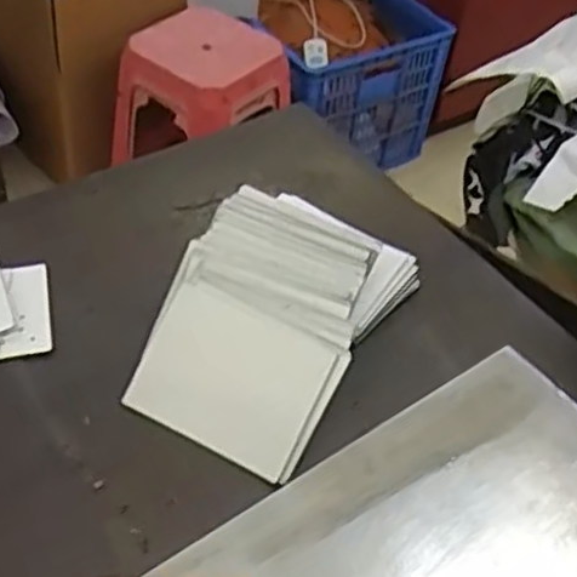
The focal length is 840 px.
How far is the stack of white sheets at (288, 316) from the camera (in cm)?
53.5
